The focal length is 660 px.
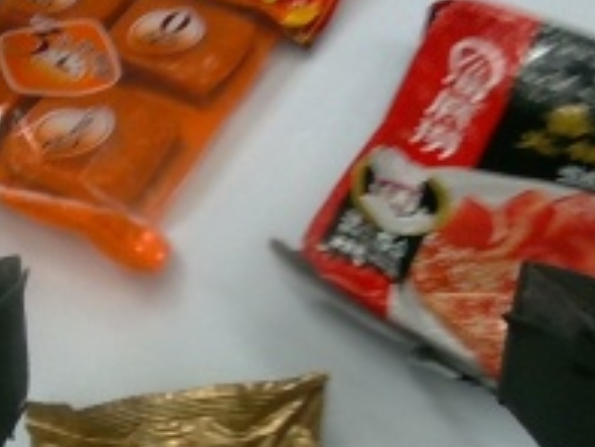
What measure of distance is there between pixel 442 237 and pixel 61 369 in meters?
0.142

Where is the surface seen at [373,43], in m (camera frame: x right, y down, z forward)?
(0.037, -0.092, 0.356)

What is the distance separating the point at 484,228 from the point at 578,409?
0.556 ft

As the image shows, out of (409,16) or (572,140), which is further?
(409,16)

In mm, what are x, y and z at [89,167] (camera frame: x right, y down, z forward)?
(-80, -22, 246)

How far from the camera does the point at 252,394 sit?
194mm

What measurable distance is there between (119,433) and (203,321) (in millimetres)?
61

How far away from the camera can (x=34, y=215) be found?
23.4 cm

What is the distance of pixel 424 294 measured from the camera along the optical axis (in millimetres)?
224

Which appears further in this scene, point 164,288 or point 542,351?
point 164,288

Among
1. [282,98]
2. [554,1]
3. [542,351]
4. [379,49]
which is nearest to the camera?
[542,351]

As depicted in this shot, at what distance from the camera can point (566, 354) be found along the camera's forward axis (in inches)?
3.39

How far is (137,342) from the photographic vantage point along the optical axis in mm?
228

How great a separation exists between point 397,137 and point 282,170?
0.166 feet

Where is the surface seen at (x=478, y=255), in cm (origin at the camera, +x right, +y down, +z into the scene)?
(6.1, 1.1, 23.9)

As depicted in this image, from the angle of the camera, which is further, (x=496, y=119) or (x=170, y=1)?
(x=170, y=1)

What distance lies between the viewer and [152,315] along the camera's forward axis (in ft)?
0.773

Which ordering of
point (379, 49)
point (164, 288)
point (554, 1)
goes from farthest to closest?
point (554, 1), point (379, 49), point (164, 288)

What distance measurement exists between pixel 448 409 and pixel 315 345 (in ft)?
0.162

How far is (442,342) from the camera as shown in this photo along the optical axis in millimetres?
208

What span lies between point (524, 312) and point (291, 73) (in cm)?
25.5

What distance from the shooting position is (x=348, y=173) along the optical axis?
0.817ft

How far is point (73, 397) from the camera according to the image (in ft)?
0.692
